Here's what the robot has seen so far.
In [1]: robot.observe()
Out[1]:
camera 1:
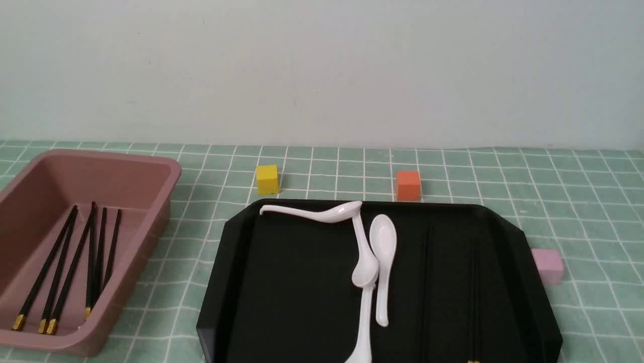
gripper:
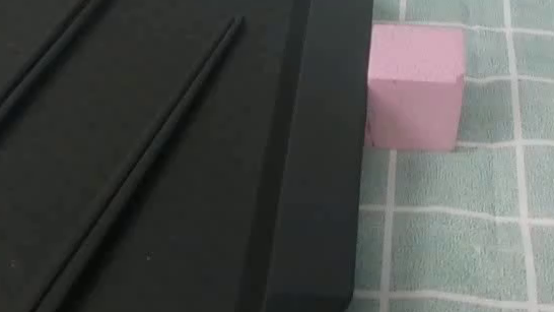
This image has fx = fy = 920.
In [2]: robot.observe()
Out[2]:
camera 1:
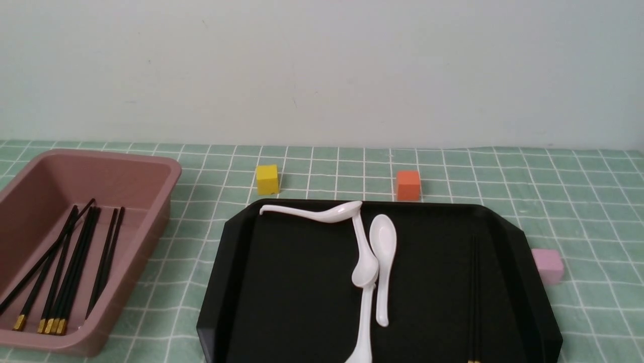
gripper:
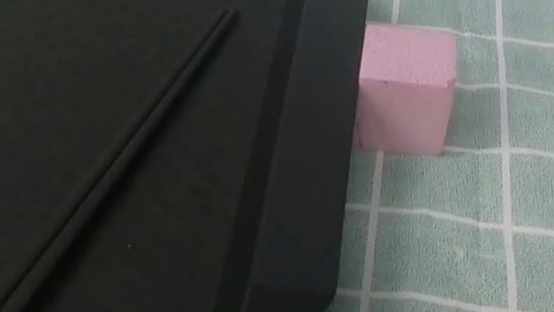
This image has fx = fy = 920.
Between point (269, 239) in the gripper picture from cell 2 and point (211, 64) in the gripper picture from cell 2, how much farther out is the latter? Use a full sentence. Along the optical axis, point (211, 64) in the gripper picture from cell 2 is offset behind point (269, 239) in the gripper picture from cell 2 by 4.4 inches.
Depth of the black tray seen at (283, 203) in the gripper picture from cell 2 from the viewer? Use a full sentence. The black tray seen at (283, 203) in the gripper picture from cell 2 is at a depth of 11.0 inches.
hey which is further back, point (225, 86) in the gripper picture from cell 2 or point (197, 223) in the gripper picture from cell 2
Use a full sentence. Comparing how far point (225, 86) in the gripper picture from cell 2 and point (197, 223) in the gripper picture from cell 2 are from the camera, the farther is point (225, 86) in the gripper picture from cell 2.
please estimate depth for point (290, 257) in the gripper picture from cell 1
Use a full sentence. Looking through the camera, point (290, 257) in the gripper picture from cell 1 is about 10.4 inches away.
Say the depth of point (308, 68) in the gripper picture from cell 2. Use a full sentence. The distance from the camera to point (308, 68) in the gripper picture from cell 2 comes out to 13.0 inches.
